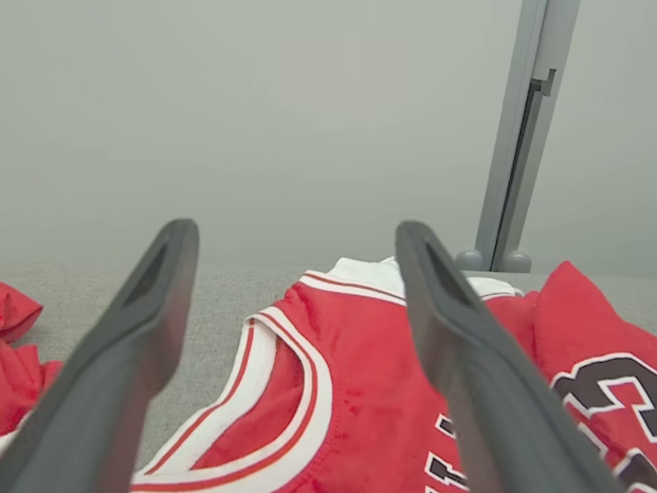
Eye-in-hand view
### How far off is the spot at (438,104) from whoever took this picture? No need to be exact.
66 centimeters

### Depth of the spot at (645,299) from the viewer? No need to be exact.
44 centimeters

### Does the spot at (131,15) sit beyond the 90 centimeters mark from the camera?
nope

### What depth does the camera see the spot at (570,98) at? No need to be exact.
66 centimeters

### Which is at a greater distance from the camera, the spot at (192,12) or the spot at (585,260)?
the spot at (585,260)

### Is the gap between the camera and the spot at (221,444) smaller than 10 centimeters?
nope

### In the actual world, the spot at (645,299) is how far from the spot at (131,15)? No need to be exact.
62 centimeters

